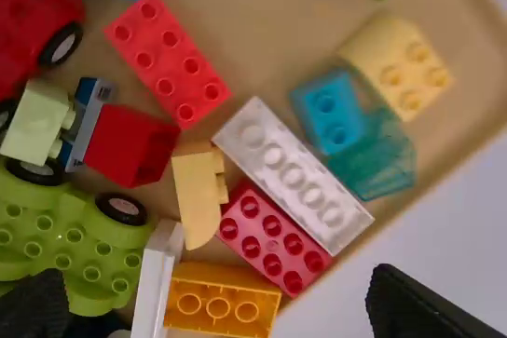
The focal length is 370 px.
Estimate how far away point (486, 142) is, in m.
0.207
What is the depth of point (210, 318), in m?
0.205
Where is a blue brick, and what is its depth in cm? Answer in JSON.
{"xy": [327, 111], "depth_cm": 17.4}
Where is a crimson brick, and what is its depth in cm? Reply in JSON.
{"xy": [271, 239], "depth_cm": 19.7}
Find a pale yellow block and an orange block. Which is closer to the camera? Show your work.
Pale yellow block: pixel (396, 63), depth ~ 18.2 cm
Orange block: pixel (224, 303), depth ~ 20.4 cm
Compare the depths: 18.2 < 20.4
Closer to the camera: pale yellow block
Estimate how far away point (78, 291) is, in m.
0.186
